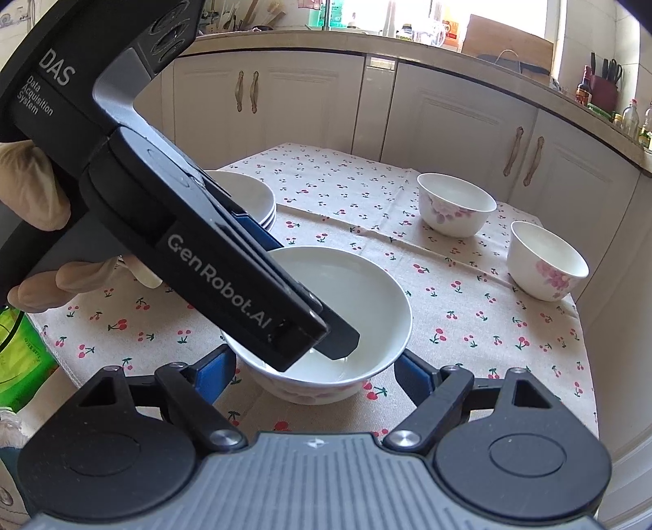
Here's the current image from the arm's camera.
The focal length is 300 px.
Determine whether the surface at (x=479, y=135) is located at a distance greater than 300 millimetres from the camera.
yes
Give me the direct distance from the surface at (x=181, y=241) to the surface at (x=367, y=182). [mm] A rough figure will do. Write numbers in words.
four hundred forty-seven millimetres
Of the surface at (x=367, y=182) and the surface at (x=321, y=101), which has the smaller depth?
the surface at (x=367, y=182)
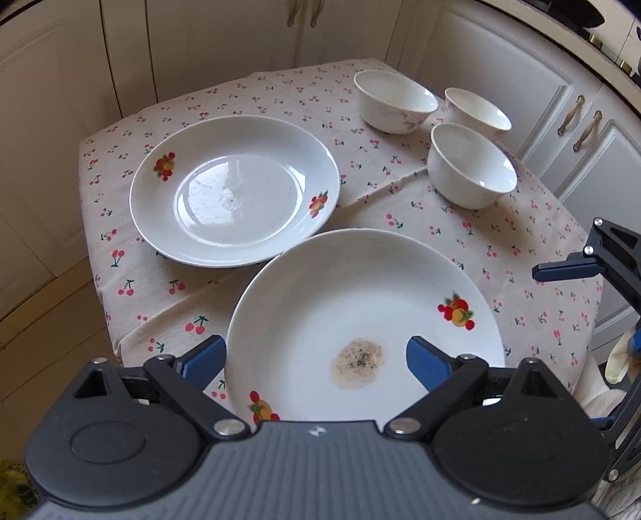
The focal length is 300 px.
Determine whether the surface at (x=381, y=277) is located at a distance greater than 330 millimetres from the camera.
no
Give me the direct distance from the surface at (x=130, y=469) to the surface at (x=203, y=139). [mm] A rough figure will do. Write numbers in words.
two hundred ninety-one millimetres
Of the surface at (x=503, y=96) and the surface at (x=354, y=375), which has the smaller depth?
the surface at (x=354, y=375)
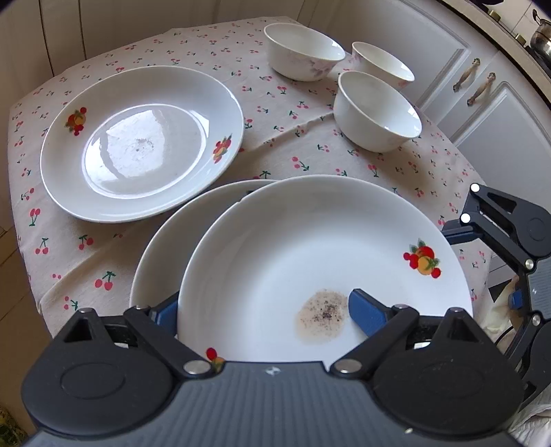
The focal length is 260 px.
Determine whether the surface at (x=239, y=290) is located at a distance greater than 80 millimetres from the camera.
yes
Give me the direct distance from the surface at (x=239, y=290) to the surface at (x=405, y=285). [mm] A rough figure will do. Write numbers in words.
one hundred nine millimetres
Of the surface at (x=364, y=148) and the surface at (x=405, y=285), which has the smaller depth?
the surface at (x=405, y=285)
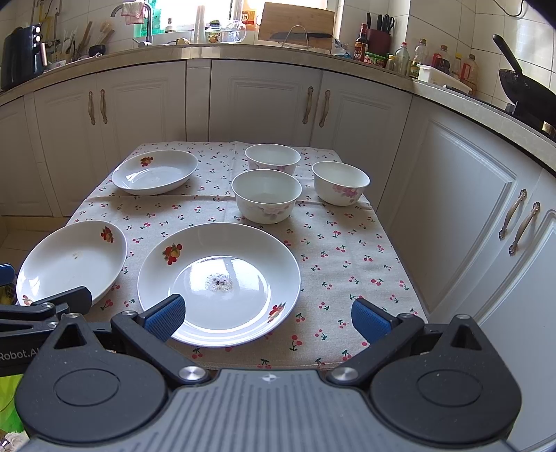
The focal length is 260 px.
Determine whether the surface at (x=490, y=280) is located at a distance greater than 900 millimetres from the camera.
no
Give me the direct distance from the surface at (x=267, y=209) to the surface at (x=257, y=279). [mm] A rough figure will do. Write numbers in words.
one hundred four millimetres
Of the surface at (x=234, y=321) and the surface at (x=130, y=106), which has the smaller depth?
the surface at (x=234, y=321)
